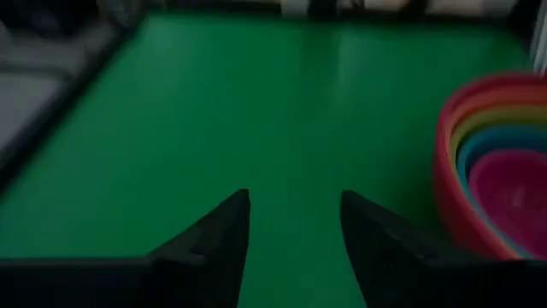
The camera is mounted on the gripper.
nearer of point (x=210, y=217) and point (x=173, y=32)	Point (x=210, y=217).
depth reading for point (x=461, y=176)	24.2 cm.
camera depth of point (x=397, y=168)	33.9 cm.
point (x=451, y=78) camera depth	43.8 cm.
